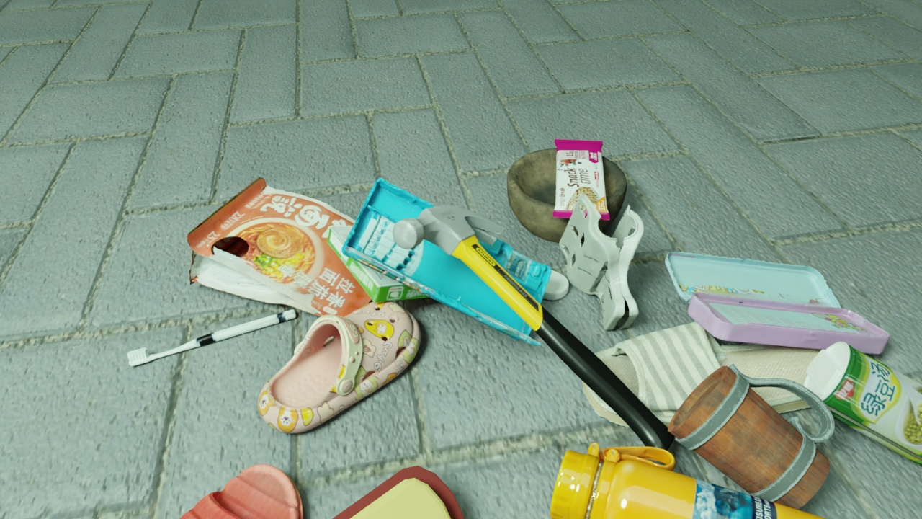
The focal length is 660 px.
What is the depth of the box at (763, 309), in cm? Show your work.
Edges: (688, 311), (888, 334)
Actual size: about 22.5 cm
Size in pixels = sqrt((888 - 688)^2 + (334 - 311)^2) = 201 px
Distance from the camera = focal length * actual size / size in pixels = 660 * 22.5 / 201 = 73.9 cm
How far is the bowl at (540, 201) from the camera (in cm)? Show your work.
Edges: (506, 192), (626, 192)
Actual size: about 16.6 cm
Size in pixels = 626 - 506 = 120 px
Distance from the camera = focal length * actual size / size in pixels = 660 * 16.6 / 120 = 91.3 cm
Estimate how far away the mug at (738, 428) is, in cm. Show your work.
Edges: (698, 385), (827, 476)
Actual size: about 14.1 cm
Size in pixels = sqrt((827 - 698)^2 + (476 - 385)^2) = 158 px
Distance from the camera = focal length * actual size / size in pixels = 660 * 14.1 / 158 = 58.9 cm
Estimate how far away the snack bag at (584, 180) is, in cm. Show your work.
Edges: (567, 139), (567, 218)
Actual size: about 10.5 cm
Size in pixels = 218 - 139 = 79 px
Distance from the camera = focal length * actual size / size in pixels = 660 * 10.5 / 79 = 87.7 cm
